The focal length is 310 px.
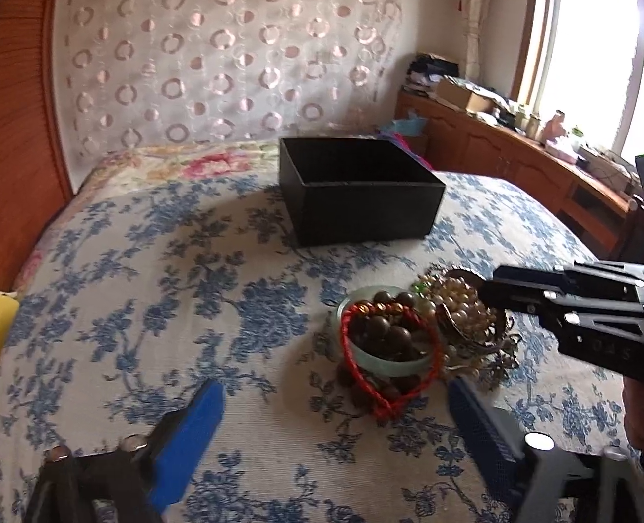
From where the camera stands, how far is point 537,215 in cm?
37.5

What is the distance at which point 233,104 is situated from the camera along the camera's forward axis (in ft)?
5.949

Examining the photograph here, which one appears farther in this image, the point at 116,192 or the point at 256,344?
the point at 116,192

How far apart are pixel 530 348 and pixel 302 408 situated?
0.567ft

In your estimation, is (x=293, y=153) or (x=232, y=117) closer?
(x=293, y=153)

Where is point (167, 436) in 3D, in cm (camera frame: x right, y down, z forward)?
(-4.5, 4.8, 6.8)

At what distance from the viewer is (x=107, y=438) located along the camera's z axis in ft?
0.379

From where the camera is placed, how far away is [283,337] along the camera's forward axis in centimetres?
18.2

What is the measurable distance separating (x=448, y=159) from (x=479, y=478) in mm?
1911

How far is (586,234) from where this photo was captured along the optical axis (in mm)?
1010

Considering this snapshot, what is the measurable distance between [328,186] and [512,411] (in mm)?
199

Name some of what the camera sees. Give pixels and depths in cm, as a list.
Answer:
- small pale green bowl (385,365): 14.9 cm

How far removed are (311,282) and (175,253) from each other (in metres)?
0.121

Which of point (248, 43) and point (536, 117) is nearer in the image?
point (536, 117)

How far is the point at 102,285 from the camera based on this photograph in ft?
0.669

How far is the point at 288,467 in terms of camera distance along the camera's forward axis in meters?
0.121

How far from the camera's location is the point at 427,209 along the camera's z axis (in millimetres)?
258

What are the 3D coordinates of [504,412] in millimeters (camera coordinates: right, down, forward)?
(56, 45, 73)
